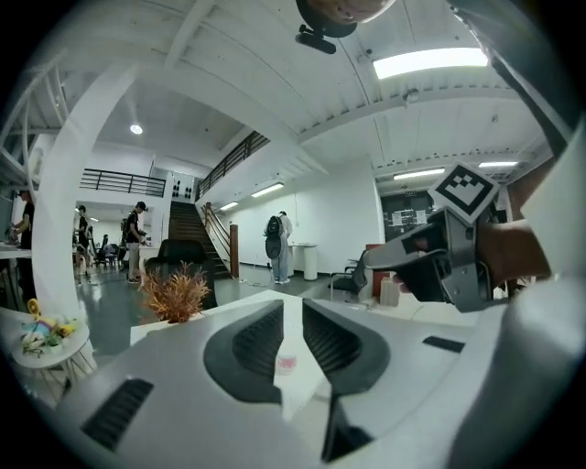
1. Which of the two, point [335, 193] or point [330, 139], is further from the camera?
Point [335, 193].
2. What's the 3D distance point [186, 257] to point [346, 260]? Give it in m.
Approximately 2.68 m.
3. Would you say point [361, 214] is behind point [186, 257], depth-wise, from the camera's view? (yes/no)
Yes.
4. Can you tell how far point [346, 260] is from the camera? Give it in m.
Approximately 2.74 m.
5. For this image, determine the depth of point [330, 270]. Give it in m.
Approximately 2.94 m.
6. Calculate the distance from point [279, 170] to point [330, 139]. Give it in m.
Approximately 1.42 m.
